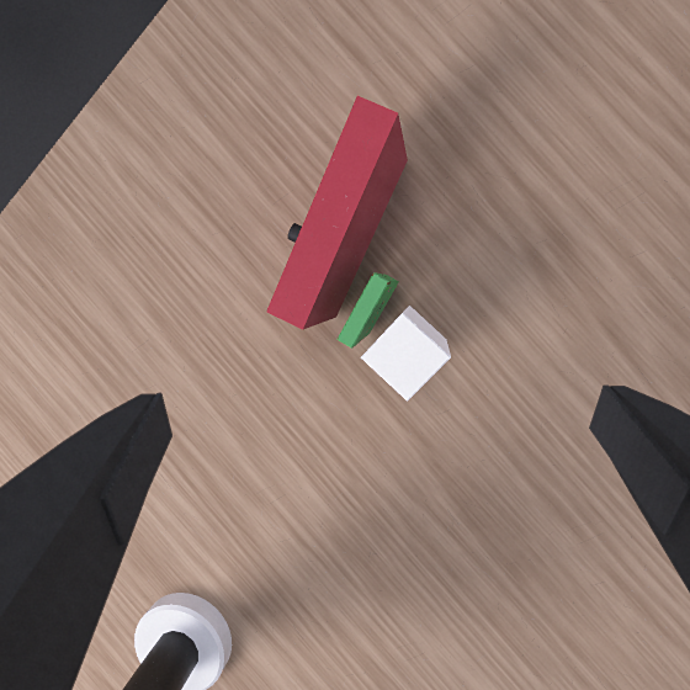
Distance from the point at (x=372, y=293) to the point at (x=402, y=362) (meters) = 0.05
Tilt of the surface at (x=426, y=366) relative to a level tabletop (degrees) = 0
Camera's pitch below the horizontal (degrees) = 77
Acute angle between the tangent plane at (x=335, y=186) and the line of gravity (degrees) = 90
